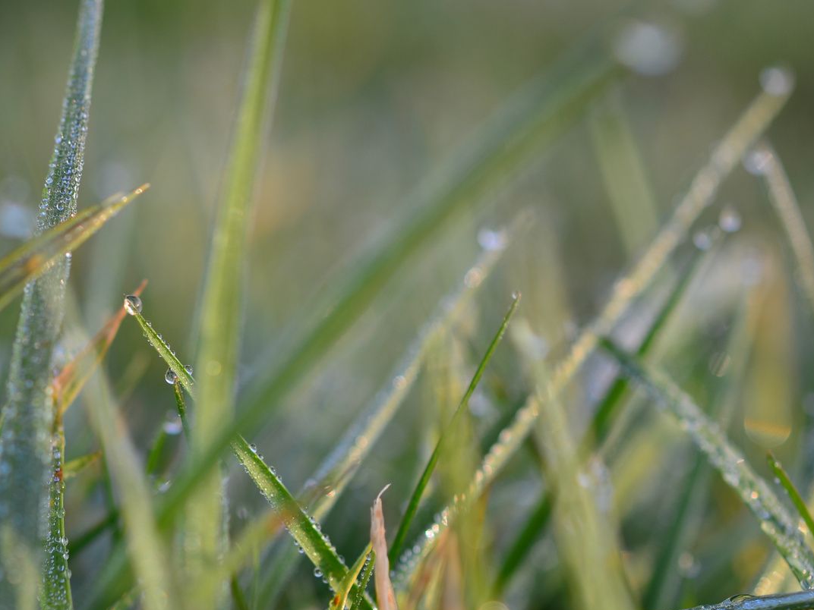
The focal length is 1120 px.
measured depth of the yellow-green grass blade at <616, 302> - 11 centimeters
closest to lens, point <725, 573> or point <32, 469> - point <32, 469>
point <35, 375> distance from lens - 7 centimeters
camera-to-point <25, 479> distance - 7 centimeters
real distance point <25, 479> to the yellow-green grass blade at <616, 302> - 6 centimeters
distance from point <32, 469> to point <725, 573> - 8 centimeters
